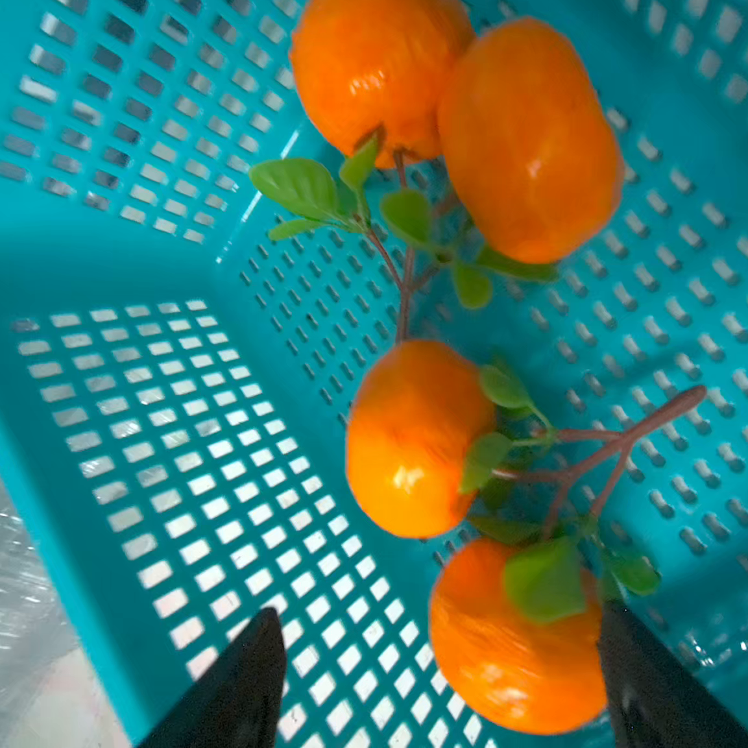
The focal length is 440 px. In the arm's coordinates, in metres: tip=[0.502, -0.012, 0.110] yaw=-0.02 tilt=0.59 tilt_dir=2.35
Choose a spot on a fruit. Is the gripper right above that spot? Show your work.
Fruit: pixel (530, 149)
Where the gripper would land: (531, 491)
Gap right in the picture ≈ 0.011 m
Gap up in the picture ≈ 0.103 m
Picture right, in the arm's axes = (cos(yaw), sin(yaw)) = (cos(-0.02), sin(-0.02)) = (1.000, -0.020)
Picture up, in the arm's axes = (-sin(yaw), cos(yaw)) = (0.020, 1.000)
Move = gap right × picture right + gap up × picture up = 0.011 × (1.000, -0.020) + 0.103 × (0.020, 1.000) = (0.013, 0.103) m
New position = tip + move = (0.502, -0.012) + (0.013, 0.103) = (0.515, 0.091) m
Distance to move = √(0.013² + 0.103²) = 0.104 m
Lined up (within 0.02 m)? 0.104 ≥ 0.02, so no
